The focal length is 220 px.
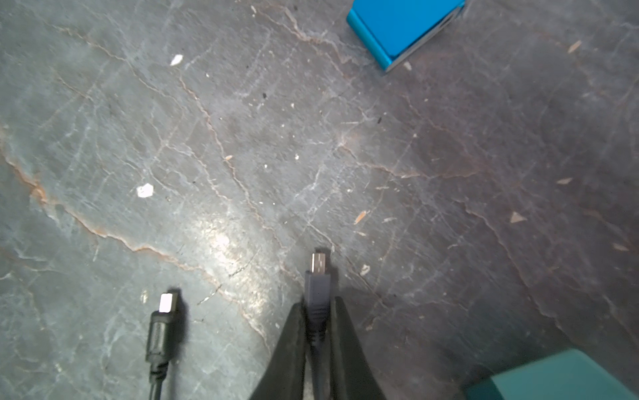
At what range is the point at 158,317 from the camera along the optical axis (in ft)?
0.315

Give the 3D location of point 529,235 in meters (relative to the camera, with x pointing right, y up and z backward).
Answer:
(0.094, -0.017, -0.098)

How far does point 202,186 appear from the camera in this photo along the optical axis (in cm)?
10.5

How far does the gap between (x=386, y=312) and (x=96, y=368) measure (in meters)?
0.138

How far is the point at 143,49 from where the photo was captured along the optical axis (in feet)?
0.357

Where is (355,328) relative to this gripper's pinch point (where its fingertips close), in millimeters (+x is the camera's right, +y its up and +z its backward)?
(18, -6, -5)

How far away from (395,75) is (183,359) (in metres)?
0.156

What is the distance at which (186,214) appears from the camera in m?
0.105

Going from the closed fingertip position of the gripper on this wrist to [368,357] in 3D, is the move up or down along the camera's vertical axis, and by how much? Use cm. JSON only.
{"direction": "down", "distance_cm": 1.8}

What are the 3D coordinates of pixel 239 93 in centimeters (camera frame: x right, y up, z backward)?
(-3.5, 4.4, -10.6)

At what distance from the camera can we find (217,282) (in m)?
0.104

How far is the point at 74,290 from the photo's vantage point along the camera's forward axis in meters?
0.107

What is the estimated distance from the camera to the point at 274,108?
4.13 inches

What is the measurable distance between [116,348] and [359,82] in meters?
0.163

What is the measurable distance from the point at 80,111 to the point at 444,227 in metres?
0.182

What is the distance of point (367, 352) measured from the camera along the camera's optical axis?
3.93 inches

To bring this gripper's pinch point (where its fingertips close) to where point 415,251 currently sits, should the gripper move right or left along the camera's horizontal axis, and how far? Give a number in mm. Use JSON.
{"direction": "right", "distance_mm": 45}

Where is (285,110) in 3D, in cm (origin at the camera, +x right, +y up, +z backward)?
(-1.3, 3.7, -10.5)

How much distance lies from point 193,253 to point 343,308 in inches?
2.82

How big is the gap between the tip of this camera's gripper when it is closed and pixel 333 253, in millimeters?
28

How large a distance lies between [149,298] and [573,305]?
189mm

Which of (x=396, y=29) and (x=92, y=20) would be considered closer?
(x=396, y=29)

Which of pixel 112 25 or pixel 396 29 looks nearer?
pixel 396 29

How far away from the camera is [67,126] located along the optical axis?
11.0 centimetres
